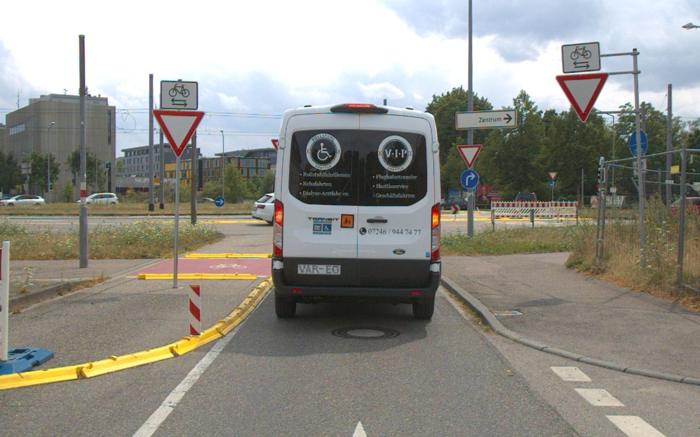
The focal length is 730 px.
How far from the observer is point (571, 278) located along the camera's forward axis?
12.4 metres

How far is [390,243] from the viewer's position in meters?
7.94

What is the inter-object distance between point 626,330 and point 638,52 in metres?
5.22

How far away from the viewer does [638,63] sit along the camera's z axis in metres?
11.4

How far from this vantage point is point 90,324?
8576mm

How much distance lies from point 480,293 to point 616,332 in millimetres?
3143

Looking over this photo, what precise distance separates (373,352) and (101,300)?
5.05m

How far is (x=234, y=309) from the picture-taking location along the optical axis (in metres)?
9.71

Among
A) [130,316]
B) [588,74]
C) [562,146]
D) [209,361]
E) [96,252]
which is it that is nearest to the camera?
[209,361]

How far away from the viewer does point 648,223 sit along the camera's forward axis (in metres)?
12.5

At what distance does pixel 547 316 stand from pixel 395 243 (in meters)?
2.30

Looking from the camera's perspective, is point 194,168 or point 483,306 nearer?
point 483,306

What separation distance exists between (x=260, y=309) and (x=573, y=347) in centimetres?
426

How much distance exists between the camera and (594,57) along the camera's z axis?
11.5 m

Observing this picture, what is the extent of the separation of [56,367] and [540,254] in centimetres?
1510

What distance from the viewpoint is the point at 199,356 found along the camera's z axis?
23.0 feet

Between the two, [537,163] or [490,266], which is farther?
[537,163]

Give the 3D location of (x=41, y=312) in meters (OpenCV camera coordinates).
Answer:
(-3.90, 1.14, 9.32)

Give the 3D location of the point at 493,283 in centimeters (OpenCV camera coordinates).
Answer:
(236, 103, 1196)

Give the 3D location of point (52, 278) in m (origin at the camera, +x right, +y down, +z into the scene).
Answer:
(-4.99, 0.97, 12.39)

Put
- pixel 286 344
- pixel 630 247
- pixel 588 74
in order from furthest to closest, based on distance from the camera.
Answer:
pixel 630 247
pixel 588 74
pixel 286 344

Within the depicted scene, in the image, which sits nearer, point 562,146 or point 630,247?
point 630,247

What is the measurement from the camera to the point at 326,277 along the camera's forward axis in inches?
313
